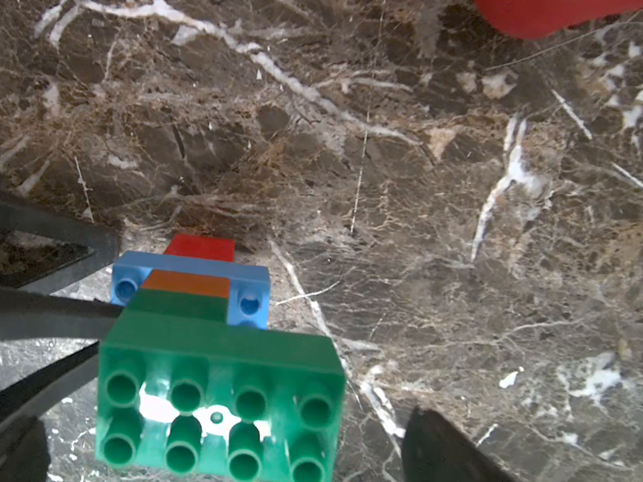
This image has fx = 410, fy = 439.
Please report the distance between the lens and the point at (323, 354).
4.6 inches
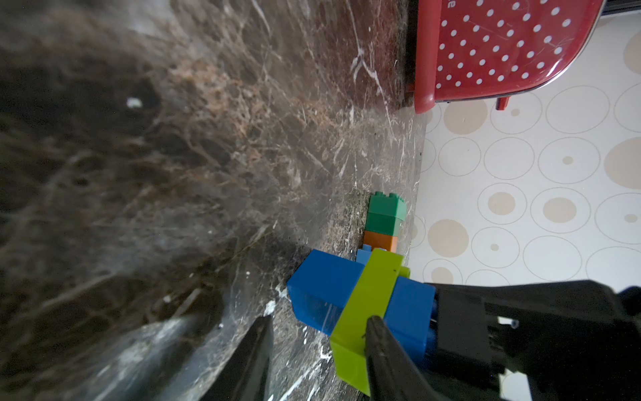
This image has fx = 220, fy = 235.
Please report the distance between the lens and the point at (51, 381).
2.1 inches
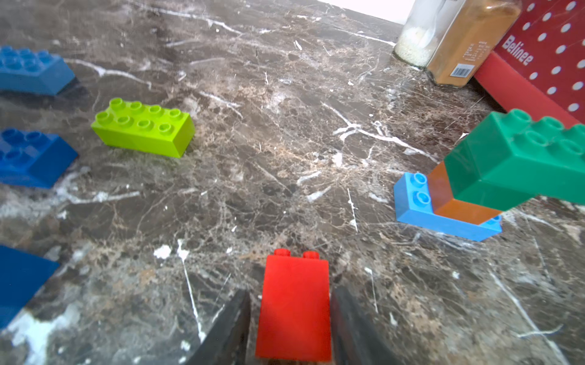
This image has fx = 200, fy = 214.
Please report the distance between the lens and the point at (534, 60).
8.3 inches
